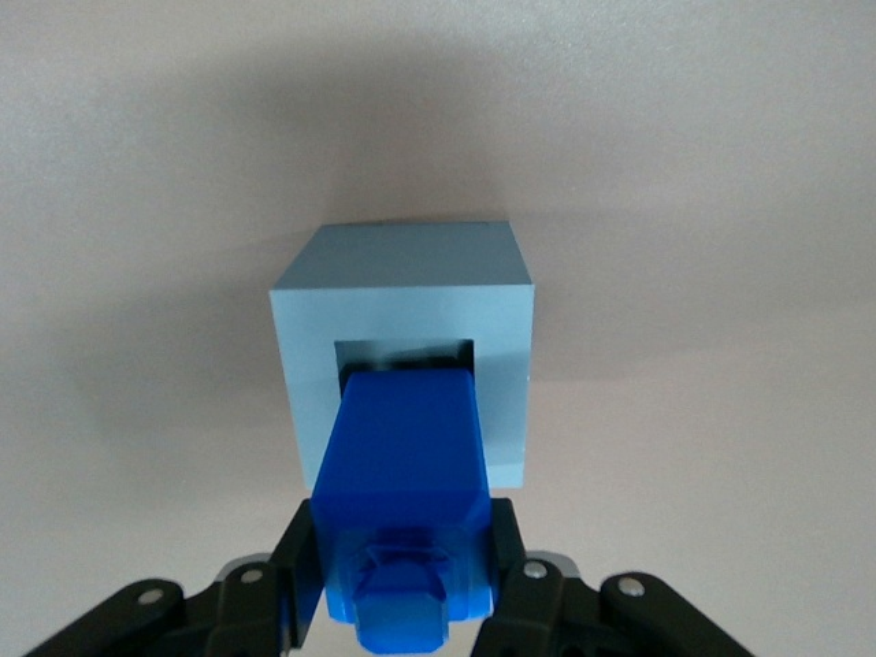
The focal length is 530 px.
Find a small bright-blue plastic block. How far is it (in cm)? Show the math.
Pixel: (400, 503)
Endpoints: (314, 516), (490, 507)
Apparent size = √((490 - 314)² + (516 - 507)²) = 176 px
Actual size ≈ 4.4 cm
Depth = focal length × actual size / apparent size = 530 × 4.4 / 176 = 13.2 cm
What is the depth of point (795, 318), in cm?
26.4
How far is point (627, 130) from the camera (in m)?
0.227
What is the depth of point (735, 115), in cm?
22.3
